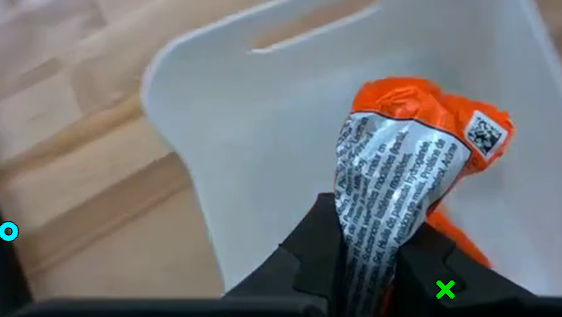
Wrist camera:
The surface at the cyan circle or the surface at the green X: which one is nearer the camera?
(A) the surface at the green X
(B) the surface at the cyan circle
A
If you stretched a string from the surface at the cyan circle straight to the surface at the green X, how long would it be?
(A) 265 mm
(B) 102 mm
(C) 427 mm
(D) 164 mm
A
